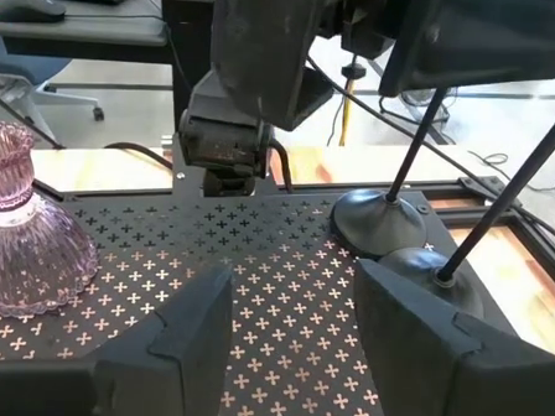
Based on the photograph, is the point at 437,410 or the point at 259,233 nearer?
the point at 437,410

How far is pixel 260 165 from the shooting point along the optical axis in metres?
0.402

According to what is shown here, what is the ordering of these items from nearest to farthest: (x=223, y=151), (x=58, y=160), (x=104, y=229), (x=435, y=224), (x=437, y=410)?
(x=437, y=410), (x=104, y=229), (x=435, y=224), (x=223, y=151), (x=58, y=160)

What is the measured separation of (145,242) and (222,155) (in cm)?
14.8

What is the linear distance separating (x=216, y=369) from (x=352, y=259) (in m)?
0.201

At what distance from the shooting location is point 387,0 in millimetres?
96

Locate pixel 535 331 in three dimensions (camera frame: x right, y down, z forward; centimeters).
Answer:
(26.0, 12.4, 41.2)

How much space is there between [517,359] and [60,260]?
0.710 ft

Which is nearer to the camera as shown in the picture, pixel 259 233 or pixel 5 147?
pixel 5 147

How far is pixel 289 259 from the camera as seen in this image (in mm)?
263

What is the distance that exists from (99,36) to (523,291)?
29.13 inches

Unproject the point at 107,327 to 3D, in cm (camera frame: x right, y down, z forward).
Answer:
(-9.2, 6.5, 21.2)

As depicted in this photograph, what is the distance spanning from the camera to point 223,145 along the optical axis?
37.4cm

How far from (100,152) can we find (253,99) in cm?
50.9

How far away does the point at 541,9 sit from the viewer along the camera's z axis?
96 mm

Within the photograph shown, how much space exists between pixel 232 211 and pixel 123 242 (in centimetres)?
7.8

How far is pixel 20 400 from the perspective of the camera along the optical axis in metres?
0.033

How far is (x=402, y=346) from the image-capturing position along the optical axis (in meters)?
0.079

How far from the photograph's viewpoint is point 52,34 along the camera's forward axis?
0.669 m

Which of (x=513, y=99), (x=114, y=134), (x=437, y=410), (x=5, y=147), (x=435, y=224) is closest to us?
(x=437, y=410)

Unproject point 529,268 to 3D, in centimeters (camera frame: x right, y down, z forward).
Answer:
(29.3, 7.0, 47.6)

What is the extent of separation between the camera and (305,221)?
291mm

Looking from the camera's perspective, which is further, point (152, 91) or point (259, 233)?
point (152, 91)
